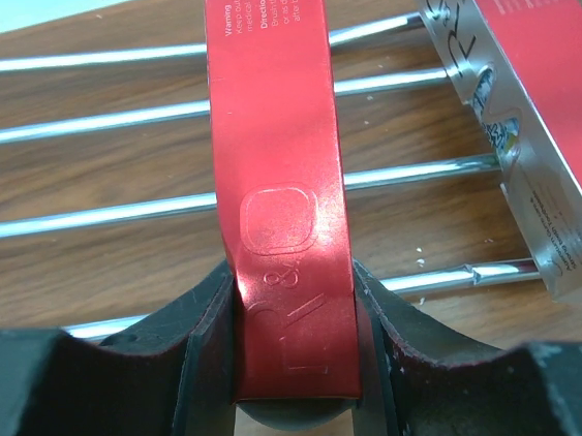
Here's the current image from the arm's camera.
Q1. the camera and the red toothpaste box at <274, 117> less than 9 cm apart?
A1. no

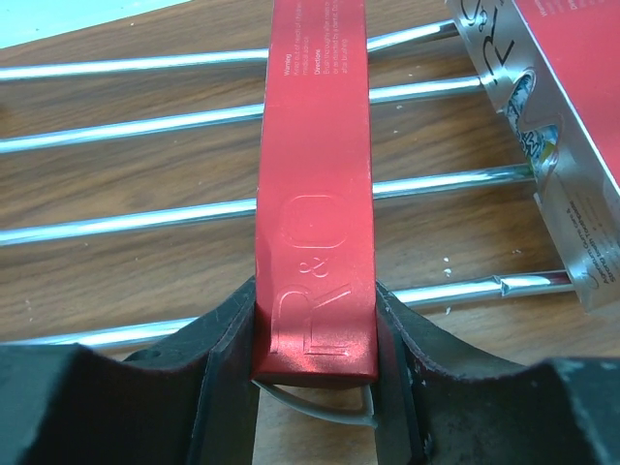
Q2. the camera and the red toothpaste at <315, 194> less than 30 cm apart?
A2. yes

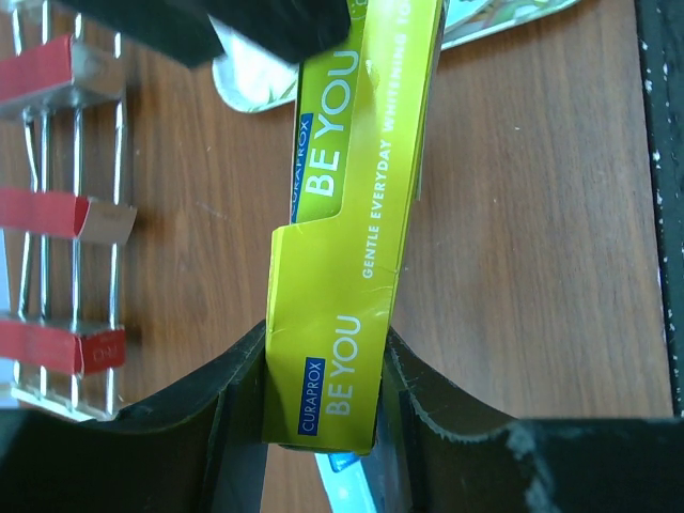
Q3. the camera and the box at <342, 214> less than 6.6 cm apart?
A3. no

